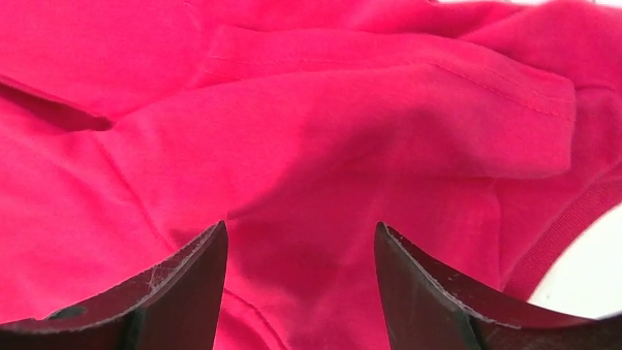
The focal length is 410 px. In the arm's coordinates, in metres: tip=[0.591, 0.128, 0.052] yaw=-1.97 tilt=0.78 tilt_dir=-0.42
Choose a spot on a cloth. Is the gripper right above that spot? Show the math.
Cloth: at (317, 105)
Where the gripper would land: (299, 225)
Error right in the image ≈ 0.007 m
Error up in the image ≈ 0.047 m
Image right, in the arm's axes = (cos(yaw), sin(yaw)) = (cos(-1.97), sin(-1.97)) = (-0.389, -0.921)
Image up, in the arm's axes = (-sin(yaw), cos(yaw)) = (0.921, -0.389)
Move = error right * image right + error up * image up = 0.007 * (-0.389, -0.921) + 0.047 * (0.921, -0.389) = (0.041, -0.025) m
Goal = tip + move = (0.591, 0.128) + (0.041, -0.025) = (0.632, 0.103) m
Distance to move = sqrt(0.041^2 + (-0.025)^2) = 0.048 m
Lined up (within 0.02 m)? 0.048 >= 0.02, so no
